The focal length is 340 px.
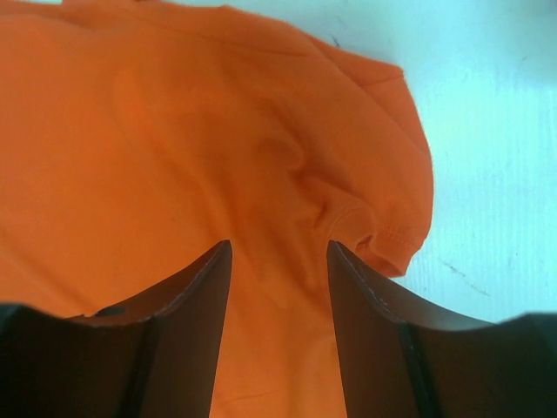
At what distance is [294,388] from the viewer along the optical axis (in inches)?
11.46

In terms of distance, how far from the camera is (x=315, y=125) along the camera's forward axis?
208 mm

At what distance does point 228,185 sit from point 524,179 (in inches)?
7.84

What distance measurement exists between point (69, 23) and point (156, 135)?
9.5 cm

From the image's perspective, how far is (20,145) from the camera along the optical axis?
0.263 metres

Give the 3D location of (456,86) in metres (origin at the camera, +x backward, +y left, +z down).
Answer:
(-0.207, -0.108, -0.074)

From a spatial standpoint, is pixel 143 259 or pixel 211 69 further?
pixel 143 259

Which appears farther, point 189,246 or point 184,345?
point 189,246

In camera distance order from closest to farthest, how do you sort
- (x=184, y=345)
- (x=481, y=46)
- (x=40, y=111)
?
(x=184, y=345) < (x=481, y=46) < (x=40, y=111)

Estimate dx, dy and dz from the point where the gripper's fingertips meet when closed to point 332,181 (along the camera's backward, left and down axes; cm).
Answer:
(-6.9, -3.4, -3.5)

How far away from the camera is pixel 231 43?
204 mm

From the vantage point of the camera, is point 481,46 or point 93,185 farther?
point 93,185

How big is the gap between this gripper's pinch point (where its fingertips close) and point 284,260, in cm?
9.4

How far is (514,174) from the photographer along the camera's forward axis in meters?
0.218

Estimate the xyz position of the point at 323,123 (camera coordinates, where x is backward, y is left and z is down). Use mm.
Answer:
(-207, -26, -52)

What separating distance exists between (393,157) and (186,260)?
17.8 cm

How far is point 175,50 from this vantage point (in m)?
0.209

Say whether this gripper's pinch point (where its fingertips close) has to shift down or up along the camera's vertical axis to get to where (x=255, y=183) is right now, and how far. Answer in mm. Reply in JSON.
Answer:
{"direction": "up", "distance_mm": 35}

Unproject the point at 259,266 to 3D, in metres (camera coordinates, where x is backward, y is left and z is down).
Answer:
(-0.252, 0.016, 0.044)

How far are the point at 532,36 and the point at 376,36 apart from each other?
0.290 ft

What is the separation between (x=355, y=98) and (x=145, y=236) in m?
0.192

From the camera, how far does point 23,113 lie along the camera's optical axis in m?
0.256

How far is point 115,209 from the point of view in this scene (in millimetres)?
269

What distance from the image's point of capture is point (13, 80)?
251 mm

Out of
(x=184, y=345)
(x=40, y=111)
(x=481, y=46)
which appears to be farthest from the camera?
(x=40, y=111)

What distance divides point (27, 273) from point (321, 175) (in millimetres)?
270

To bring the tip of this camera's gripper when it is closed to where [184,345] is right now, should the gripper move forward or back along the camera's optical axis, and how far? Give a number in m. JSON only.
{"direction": "back", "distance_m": 0.071}
